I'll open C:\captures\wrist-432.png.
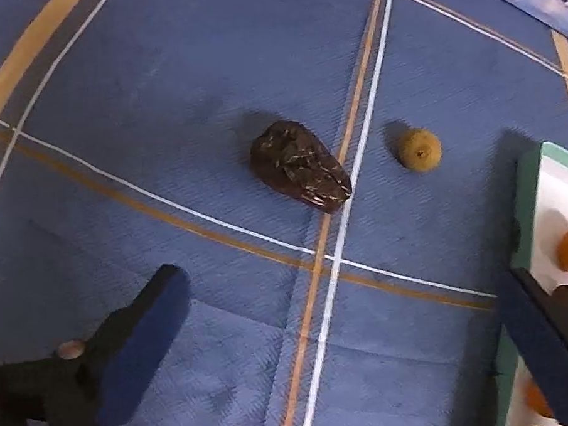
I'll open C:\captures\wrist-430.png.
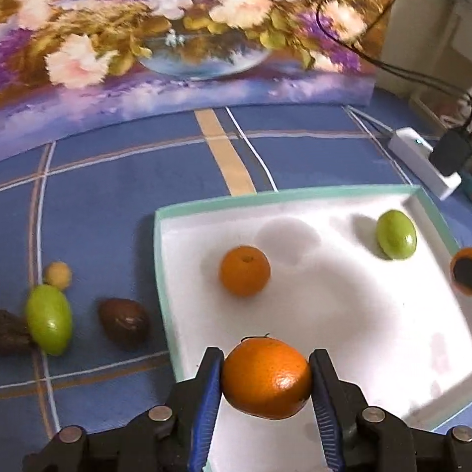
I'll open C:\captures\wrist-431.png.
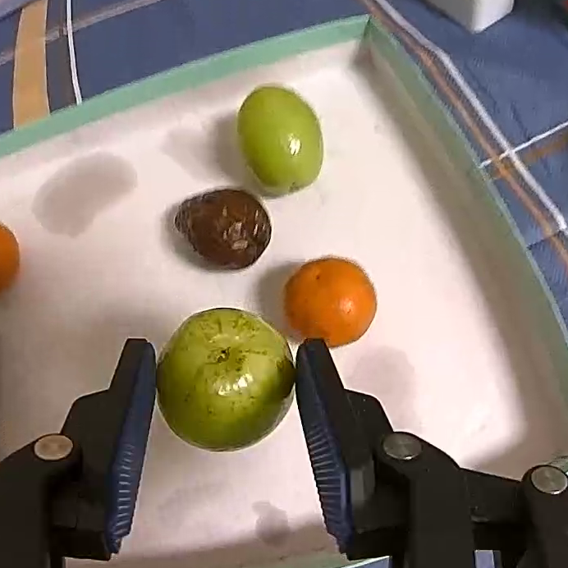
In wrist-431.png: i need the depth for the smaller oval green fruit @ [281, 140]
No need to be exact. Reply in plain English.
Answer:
Maybe 8 in.
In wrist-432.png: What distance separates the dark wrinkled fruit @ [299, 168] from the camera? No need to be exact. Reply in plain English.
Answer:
Approximately 7 in.
